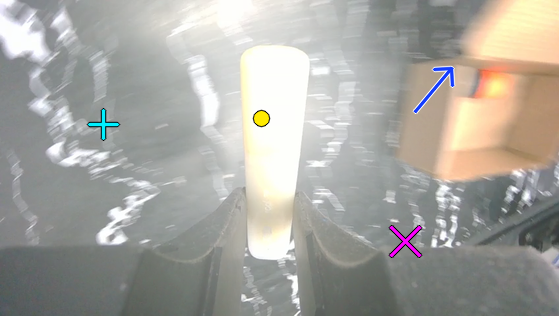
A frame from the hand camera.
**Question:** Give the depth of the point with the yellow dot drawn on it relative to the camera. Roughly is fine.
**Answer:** 10 centimeters

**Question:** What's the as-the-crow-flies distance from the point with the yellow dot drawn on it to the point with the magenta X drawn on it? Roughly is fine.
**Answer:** 31 centimeters

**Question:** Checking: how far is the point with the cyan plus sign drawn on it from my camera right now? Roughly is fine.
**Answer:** 19 centimeters

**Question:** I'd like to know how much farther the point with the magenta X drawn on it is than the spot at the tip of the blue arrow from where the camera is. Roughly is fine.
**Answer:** 12 centimeters

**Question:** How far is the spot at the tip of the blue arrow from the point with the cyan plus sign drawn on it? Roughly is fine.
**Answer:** 26 centimeters

